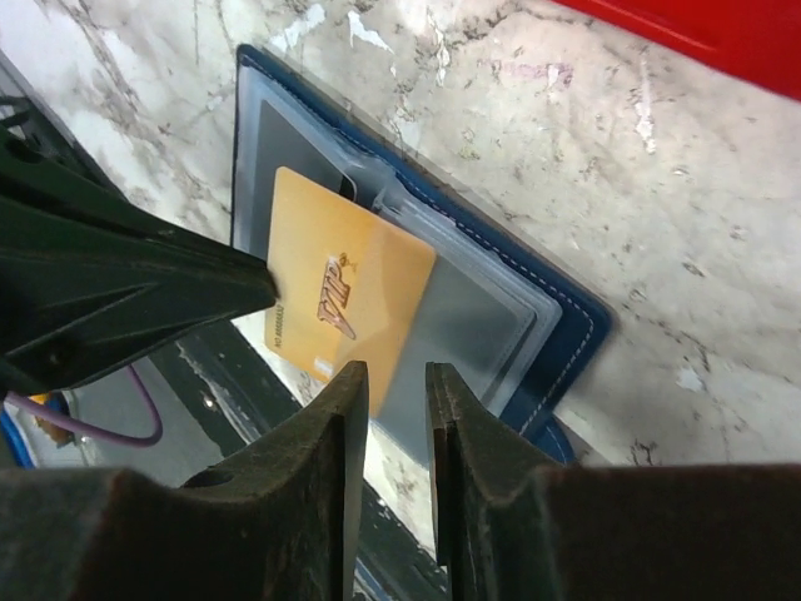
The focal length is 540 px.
distance, fingertips to the card holder located at (366, 159): 6 cm
distance, fingertips to the yellow credit card located at (351, 266): 4 cm
